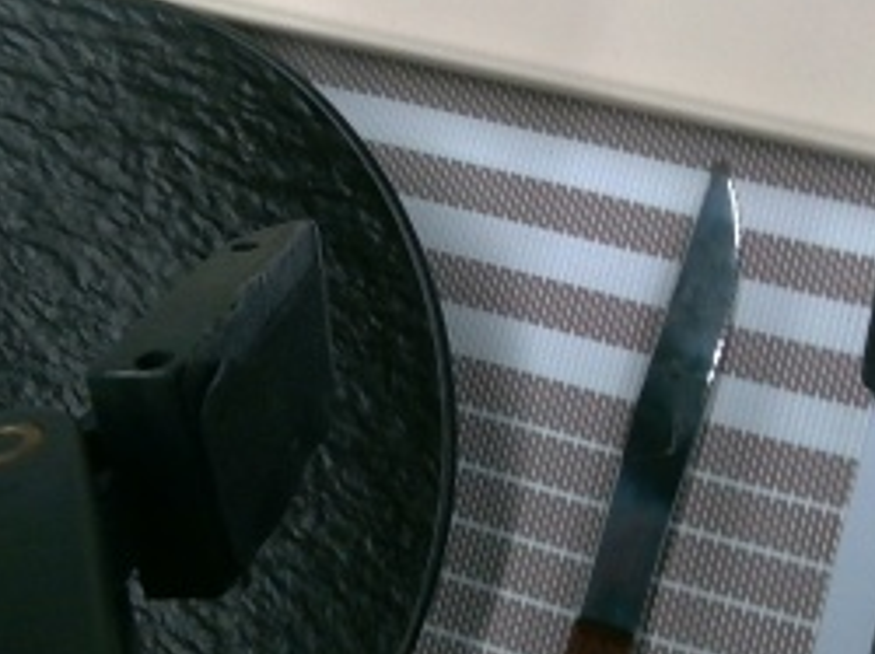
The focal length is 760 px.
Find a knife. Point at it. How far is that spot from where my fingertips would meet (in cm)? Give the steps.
Where the fingertips would meet: pixel (614, 311), depth ≈ 11.2 cm
Knife: pixel (666, 424), depth ≈ 17.0 cm
Ahead = object depth - fingertip depth = 17.0 - 11.2 = 5.8 cm
Right of the fingertips ≈ 1.7 cm
Down from the fingertips ≈ 2.6 cm
Total distance = sqrt(ahead^2 + right^2 + down^2) = sqrt(5.8^2 + 1.7^2 + 2.6^2) = 6.6 cm
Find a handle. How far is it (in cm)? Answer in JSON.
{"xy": [600, 648], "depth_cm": 16.6}
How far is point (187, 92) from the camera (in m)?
0.18
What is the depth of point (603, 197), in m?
0.18
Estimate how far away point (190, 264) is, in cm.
18.0
